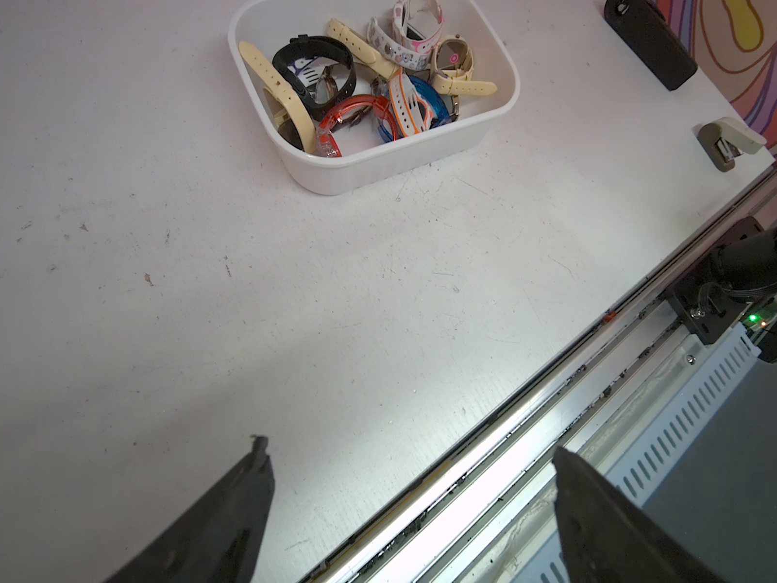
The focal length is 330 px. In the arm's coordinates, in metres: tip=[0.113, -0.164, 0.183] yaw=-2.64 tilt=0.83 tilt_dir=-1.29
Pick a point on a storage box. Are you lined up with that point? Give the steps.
Storage box: at (266, 23)
Where the gripper would land if it went straight down: (357, 431)
Offset right in the picture: about -0.096 m
Offset up in the picture: about 0.303 m
Picture right, in the arm's axes = (cos(yaw), sin(yaw)) = (cos(-2.64), sin(-2.64)) = (-0.877, -0.481)
Picture up, in the arm's axes = (-sin(yaw), cos(yaw)) = (0.481, -0.877)
Move = offset right * picture right + offset up * picture up = -0.096 * (-0.877, -0.481) + 0.303 * (0.481, -0.877) = (0.230, -0.220) m
Target = tip + move = (0.113, -0.164) + (0.230, -0.220) = (0.343, -0.384) m
Length of the move = sqrt(0.230^2 + (-0.220)^2) = 0.318 m
Lined up (within 0.02 m)? 0.318 >= 0.02, so no
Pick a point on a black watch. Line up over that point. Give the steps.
Black watch: at (305, 47)
Where the gripper would land if it went straight down: (357, 431)
Offset right in the picture: about -0.066 m
Offset up in the picture: about 0.311 m
Picture right, in the arm's axes = (cos(yaw), sin(yaw)) = (cos(-2.64), sin(-2.64)) = (-0.877, -0.481)
Picture up, in the arm's axes = (-sin(yaw), cos(yaw)) = (0.481, -0.877)
Move = offset right * picture right + offset up * picture up = -0.066 * (-0.877, -0.481) + 0.311 * (0.481, -0.877) = (0.207, -0.241) m
Target = tip + move = (0.113, -0.164) + (0.207, -0.241) = (0.320, -0.405) m
Length of the move = sqrt(0.207^2 + (-0.241)^2) = 0.318 m
Lined up already (within 0.02 m)? 0.318 >= 0.02, so no
